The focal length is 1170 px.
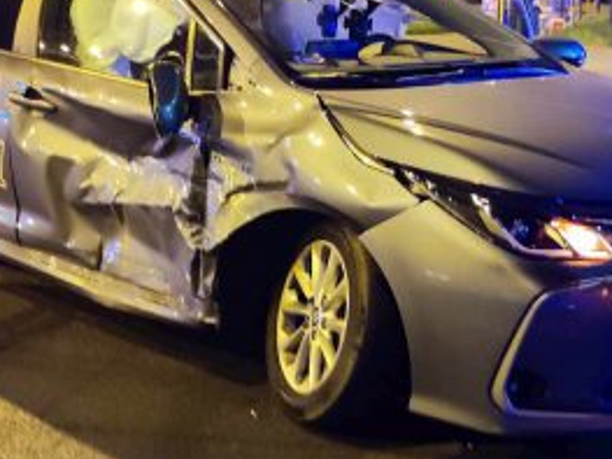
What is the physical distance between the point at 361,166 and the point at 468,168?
0.35 m

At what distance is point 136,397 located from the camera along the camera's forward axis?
4.34 metres

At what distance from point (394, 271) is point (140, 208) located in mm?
1237

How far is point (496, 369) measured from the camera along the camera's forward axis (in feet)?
11.1

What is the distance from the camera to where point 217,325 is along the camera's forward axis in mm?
4210

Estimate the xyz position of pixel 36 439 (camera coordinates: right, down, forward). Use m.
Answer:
(-0.92, 0.71, 3.95)

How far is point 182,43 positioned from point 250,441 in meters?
1.53

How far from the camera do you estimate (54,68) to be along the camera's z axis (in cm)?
485

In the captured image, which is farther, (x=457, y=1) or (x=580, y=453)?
(x=457, y=1)

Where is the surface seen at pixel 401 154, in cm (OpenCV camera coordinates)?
(30, -23, 364)

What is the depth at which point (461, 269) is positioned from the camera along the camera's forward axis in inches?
134

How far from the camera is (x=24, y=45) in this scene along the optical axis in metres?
5.08

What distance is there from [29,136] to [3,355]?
91 centimetres

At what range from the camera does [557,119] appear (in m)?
3.91

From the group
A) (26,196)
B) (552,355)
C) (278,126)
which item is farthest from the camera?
(26,196)

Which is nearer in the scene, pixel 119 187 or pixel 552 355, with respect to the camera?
pixel 552 355

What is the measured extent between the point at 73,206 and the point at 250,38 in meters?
1.02

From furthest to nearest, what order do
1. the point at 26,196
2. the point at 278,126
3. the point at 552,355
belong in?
the point at 26,196 → the point at 278,126 → the point at 552,355

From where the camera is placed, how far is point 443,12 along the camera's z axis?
526 cm

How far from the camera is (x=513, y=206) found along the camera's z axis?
3.44m

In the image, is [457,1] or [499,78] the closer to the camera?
[499,78]

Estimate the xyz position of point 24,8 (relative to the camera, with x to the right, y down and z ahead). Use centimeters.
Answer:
(-123, -96, 518)

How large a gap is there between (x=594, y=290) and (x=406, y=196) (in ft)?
2.07
